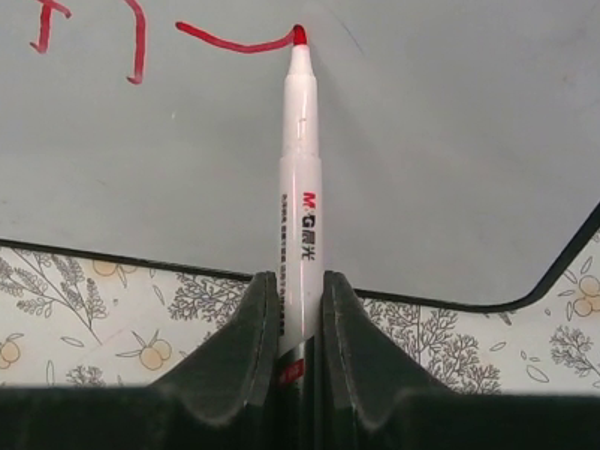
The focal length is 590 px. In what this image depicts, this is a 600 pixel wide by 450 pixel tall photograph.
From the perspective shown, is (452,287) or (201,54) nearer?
(201,54)

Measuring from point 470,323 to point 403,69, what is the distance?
0.446 ft

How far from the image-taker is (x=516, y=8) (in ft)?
0.47

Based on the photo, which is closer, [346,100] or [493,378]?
[346,100]

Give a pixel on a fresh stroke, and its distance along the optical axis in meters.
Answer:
(244, 48), 0.169 meters

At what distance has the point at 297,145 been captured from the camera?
0.13 meters

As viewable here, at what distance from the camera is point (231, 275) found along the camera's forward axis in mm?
264

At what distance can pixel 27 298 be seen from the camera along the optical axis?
0.886 feet

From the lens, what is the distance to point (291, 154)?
0.13m

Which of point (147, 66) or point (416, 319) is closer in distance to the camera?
point (147, 66)

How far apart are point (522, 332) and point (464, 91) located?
13.3 centimetres

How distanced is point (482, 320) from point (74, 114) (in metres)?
0.19

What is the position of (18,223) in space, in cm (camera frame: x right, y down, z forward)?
(-12.0, -0.1, 25.1)

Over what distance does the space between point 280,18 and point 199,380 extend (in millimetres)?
111

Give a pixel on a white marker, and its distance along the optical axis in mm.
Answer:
(301, 172), 131 mm

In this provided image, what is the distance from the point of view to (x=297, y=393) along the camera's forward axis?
9.4 cm

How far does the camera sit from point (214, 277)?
265mm

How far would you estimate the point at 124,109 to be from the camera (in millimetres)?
196

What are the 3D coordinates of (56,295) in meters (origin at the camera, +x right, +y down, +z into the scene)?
(-0.111, 0.032, 0.269)
